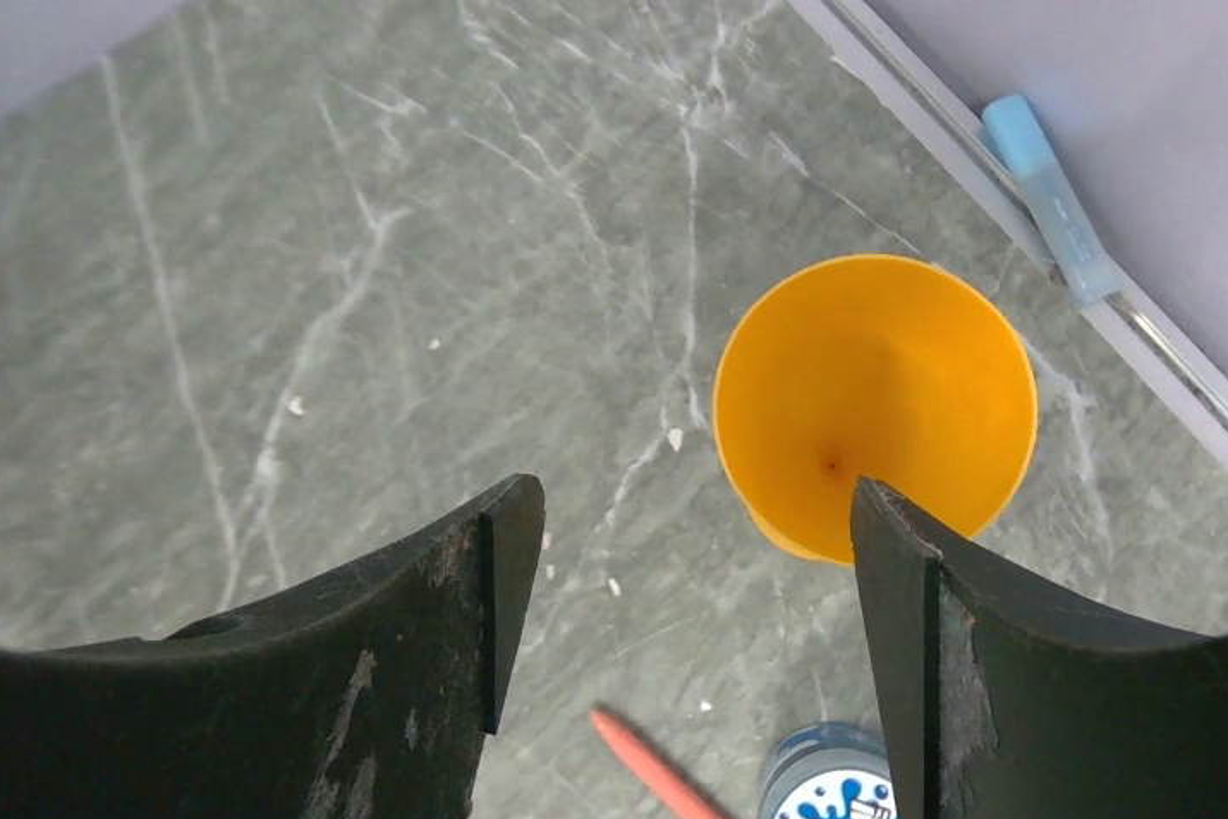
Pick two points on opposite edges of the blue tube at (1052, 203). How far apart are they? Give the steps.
True span ~ 11.9 cm
Opposite edges: (995, 100), (1105, 298)
Span in the image = sqrt((1105 - 995)**2 + (298 - 100)**2) = 227 px
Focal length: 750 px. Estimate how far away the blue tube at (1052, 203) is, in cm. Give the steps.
Depth = focal length * true span / span in the image = 750 * 11.9 / 227 = 39.3 cm
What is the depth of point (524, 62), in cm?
41.0
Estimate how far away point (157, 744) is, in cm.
5.2
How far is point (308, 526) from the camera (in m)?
0.36
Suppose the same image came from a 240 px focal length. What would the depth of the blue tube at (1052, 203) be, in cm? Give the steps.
Depth = focal length * true span / span in the image = 240 * 11.9 / 227 = 12.6 cm
